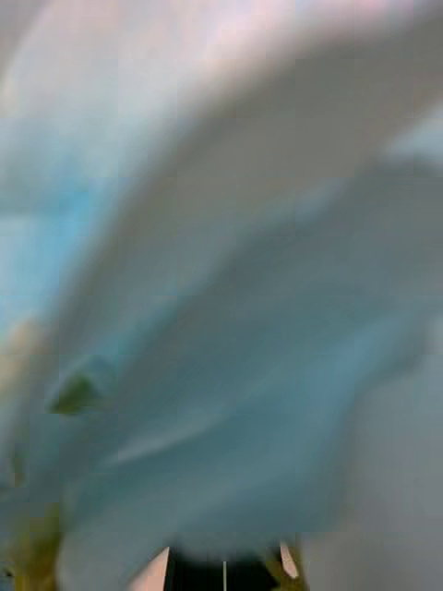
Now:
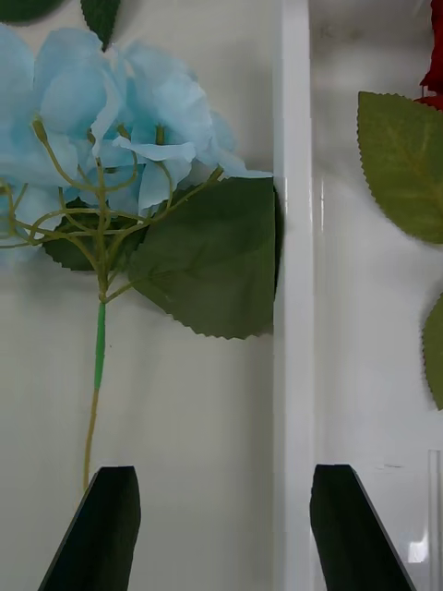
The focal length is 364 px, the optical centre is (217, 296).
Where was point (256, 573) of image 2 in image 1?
out of view
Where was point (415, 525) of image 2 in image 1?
out of view
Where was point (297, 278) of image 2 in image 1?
out of view
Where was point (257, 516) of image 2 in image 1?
out of view
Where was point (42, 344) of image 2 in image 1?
out of view
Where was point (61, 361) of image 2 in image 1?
out of view
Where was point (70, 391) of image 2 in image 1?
out of view
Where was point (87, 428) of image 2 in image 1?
out of view
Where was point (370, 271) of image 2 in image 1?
out of view
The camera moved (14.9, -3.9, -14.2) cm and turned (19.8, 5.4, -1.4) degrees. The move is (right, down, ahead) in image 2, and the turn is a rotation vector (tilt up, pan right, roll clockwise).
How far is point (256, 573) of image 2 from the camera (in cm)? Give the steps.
In image 1: out of view, so can't triangulate
Estimated depth ≈ 18.9 cm
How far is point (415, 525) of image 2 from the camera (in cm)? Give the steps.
In image 1: out of view, so can't triangulate
Estimated depth ≈ 17.4 cm
